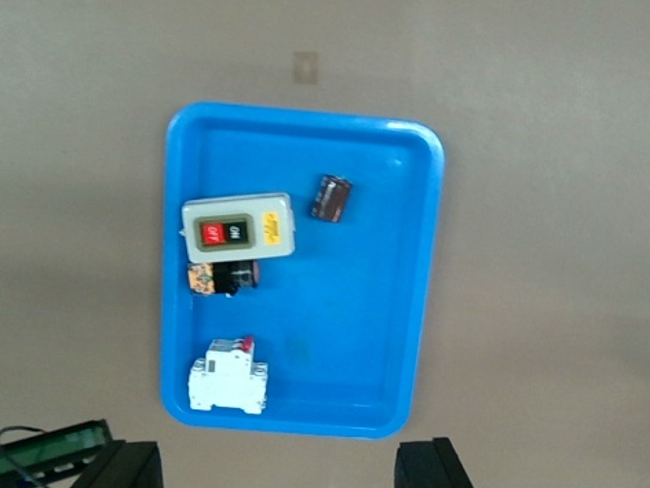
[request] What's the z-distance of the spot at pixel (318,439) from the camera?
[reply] 0.598m.
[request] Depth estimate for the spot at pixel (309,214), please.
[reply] 0.548m.
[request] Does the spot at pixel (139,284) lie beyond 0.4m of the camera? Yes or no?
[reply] Yes.
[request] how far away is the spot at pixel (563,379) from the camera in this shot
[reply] 0.593m.
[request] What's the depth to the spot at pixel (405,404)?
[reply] 0.559m.
